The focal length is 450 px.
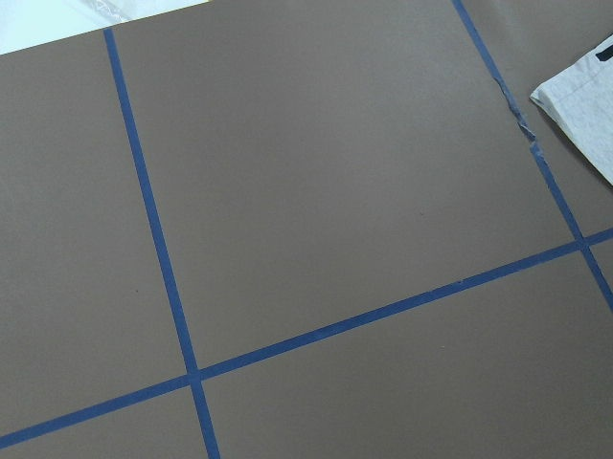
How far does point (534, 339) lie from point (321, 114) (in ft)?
1.026

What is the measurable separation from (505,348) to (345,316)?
154 millimetres

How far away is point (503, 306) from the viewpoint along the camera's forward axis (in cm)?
43.2

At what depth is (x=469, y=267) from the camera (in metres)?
0.441

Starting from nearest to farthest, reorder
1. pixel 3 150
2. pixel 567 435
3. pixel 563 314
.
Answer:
pixel 567 435 → pixel 563 314 → pixel 3 150

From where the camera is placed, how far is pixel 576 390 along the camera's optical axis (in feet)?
1.352

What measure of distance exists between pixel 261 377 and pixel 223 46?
0.361 metres

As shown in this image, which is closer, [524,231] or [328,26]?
[524,231]

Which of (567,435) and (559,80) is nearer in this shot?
(567,435)

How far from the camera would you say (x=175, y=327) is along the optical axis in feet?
1.375

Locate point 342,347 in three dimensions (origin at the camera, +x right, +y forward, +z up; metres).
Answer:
(0.033, 0.418, -0.108)

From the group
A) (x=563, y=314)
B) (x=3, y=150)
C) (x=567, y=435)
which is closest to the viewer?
(x=567, y=435)

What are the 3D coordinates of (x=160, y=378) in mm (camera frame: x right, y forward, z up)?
(-134, 406, -133)

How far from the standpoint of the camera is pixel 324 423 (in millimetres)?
400

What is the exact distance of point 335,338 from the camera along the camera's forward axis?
0.420 m

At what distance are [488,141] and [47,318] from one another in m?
0.480

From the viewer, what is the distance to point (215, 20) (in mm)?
513

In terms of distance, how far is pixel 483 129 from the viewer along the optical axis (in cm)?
48.4

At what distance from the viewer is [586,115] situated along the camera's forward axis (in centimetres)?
49.0

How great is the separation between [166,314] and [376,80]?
333 millimetres

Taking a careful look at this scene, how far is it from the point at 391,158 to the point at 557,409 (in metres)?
0.287

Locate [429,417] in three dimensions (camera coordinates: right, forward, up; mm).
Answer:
(111, 403, -168)

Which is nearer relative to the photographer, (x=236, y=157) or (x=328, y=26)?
(x=236, y=157)
